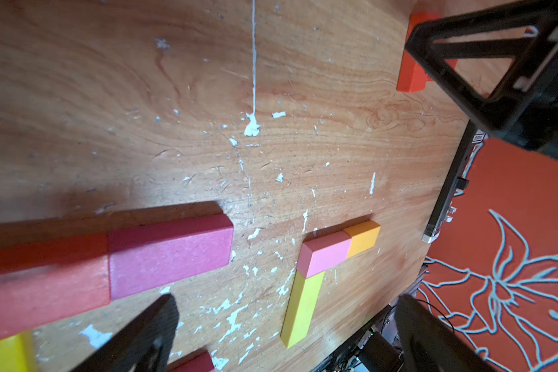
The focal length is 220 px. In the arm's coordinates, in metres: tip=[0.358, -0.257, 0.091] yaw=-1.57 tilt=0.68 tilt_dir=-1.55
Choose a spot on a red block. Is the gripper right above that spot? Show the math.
Red block: pixel (30, 285)
Spot straight below the gripper: (227, 235)
Error right in the image ≈ -0.077 m
Error up in the image ≈ 0.016 m, after correcting for the viewing angle (in raw pixels, the point is below the landing spot)
Image right, in the arm's axes = (cos(yaw), sin(yaw)) = (cos(-1.57), sin(-1.57)) = (0.001, -1.000)
Image up, in the arm's axes = (-sin(yaw), cos(yaw)) = (1.000, 0.001)
Move = error right · image right + error up · image up = -0.077 · (0.001, -1.000) + 0.016 · (1.000, 0.001) = (0.016, 0.077) m
Target = tip + move = (0.358, -0.257) + (0.016, 0.077) = (0.374, -0.180) m
Distance to move = √(0.016² + 0.077²) = 0.079 m
Lined up (within 0.02 m)? 0.079 ≥ 0.02, so no
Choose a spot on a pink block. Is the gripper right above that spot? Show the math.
Pink block: pixel (163, 253)
Spot straight below the gripper: (227, 235)
Error right in the image ≈ -0.033 m
Error up in the image ≈ 0.006 m, after correcting for the viewing angle (in raw pixels, the point is below the landing spot)
Image right, in the arm's axes = (cos(yaw), sin(yaw)) = (cos(-1.57), sin(-1.57)) = (0.001, -1.000)
Image up, in the arm's axes = (-sin(yaw), cos(yaw)) = (1.000, 0.001)
Move = error right · image right + error up · image up = -0.033 · (0.001, -1.000) + 0.006 · (1.000, 0.001) = (0.006, 0.033) m
Target = tip + move = (0.358, -0.257) + (0.006, 0.033) = (0.364, -0.224) m
Distance to move = √(0.006² + 0.033²) = 0.034 m
Lined up (within 0.02 m)? 0.034 ≥ 0.02, so no
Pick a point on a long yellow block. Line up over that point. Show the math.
Long yellow block: pixel (304, 292)
Spot straight below the gripper: (227, 235)
Error right in the image ≈ 0.070 m
Error up in the image ≈ -0.103 m
Image right, in the arm's axes = (cos(yaw), sin(yaw)) = (cos(-1.57), sin(-1.57)) = (0.001, -1.000)
Image up, in the arm's axes = (-sin(yaw), cos(yaw)) = (1.000, 0.001)
Move = error right · image right + error up · image up = 0.070 · (0.001, -1.000) + (-0.103) · (1.000, 0.001) = (-0.103, -0.070) m
Target = tip + move = (0.358, -0.257) + (-0.103, -0.070) = (0.255, -0.327) m
Distance to move = √((-0.103)² + (-0.070)²) = 0.125 m
Lined up already (within 0.02 m)? 0.125 ≥ 0.02, so no
